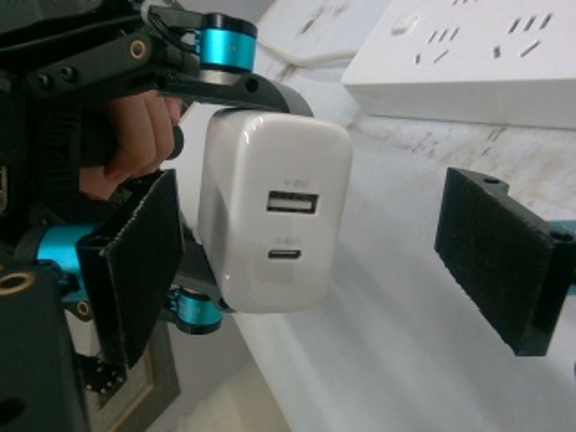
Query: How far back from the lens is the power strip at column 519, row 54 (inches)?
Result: 6.3 inches
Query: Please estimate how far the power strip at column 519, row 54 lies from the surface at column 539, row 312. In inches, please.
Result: 5.1 inches
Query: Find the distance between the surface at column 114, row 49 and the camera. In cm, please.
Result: 10.8 centimeters
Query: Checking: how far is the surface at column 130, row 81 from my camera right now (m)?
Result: 0.115 meters
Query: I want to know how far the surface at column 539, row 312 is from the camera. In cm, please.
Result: 7.5 centimeters
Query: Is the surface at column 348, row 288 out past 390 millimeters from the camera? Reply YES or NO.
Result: NO
